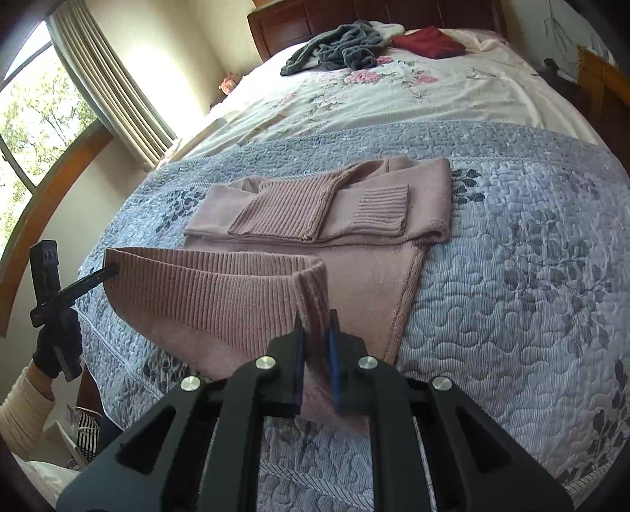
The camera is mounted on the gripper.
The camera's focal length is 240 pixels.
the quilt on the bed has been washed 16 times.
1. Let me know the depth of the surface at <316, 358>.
About 11.0 cm
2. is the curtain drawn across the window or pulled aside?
pulled aside
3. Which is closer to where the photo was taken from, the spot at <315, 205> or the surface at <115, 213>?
The spot at <315, 205>
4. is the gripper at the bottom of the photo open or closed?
it's nearly closed, with some pink fabric between its tips.
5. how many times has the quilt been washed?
16 times
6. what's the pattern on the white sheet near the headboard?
a floral print
